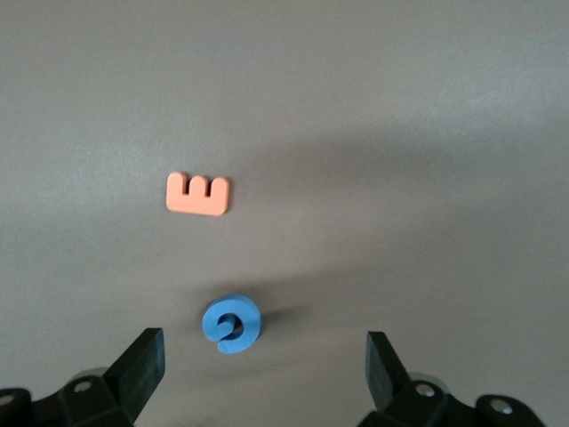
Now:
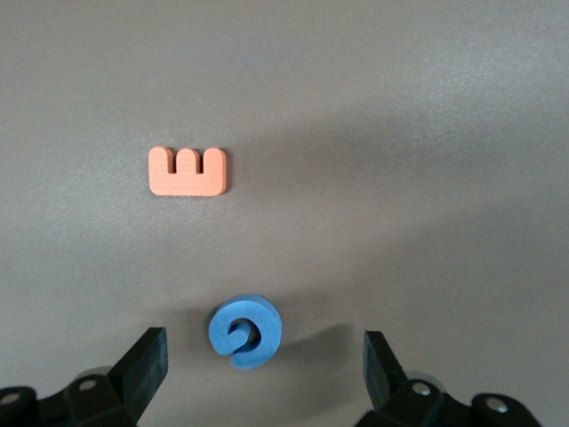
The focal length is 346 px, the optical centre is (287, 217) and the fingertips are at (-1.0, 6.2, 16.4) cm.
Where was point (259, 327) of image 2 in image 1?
[242, 321]
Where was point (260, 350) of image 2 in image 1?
[241, 339]
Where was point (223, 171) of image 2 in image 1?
[227, 195]
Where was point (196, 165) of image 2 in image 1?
[204, 190]
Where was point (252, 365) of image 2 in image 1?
[234, 350]
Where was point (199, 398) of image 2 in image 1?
[189, 374]
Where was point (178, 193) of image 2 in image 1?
[188, 210]
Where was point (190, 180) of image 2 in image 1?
[199, 201]
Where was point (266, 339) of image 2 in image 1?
[247, 331]
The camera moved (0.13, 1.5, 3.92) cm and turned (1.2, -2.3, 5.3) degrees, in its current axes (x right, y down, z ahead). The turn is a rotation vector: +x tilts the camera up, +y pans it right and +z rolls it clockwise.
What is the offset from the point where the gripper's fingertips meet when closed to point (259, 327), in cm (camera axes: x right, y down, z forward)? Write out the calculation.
Match in image 1: (242, 321)
Lens distortion: small
With the camera's turn undone = (242, 321) rotated by (-1.2, 2.3, -5.3) degrees = (266, 332)
Shift in x = 266 − 259 = 7 px, too small to triangulate
Depth ≈ 15.4 cm
Right of the camera = (x − centre x) × depth ÷ focal length = (259 − 287) × 15.4 ÷ 346 = -1.2 cm
Down from the camera = (y − centre y) × depth ÷ focal length = (327 − 217) × 15.4 ÷ 346 = 4.9 cm
Offset = (right, down, depth) − fingertips = (-1.2, 4.9, 15.4) − (-1.0, 6.2, 16.4) = (-0.2, -1.3, -1.0) cm
Would the fingertips close on that exact spot? maybe
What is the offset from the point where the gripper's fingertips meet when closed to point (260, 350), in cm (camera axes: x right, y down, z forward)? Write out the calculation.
Match in image 1: (241, 339)
Lens distortion: small
With the camera's turn undone = (241, 339) rotated by (-1.2, 2.3, -5.3) degrees = (267, 350)
Shift in x = 267 − 260 = 7 px, too small to triangulate
Depth ≈ 15.5 cm
Right of the camera = (x − centre x) × depth ÷ focal length = (260 − 287) × 15.5 ÷ 346 = -1.2 cm
Down from the camera = (y − centre y) × depth ÷ focal length = (350 − 217) × 15.5 ÷ 346 = 6.0 cm
Offset = (right, down, depth) − fingertips = (-1.2, 6.0, 15.5) − (-1.0, 6.2, 16.4) = (-0.2, -0.2, -0.9) cm
Would the fingertips close on that exact spot? yes
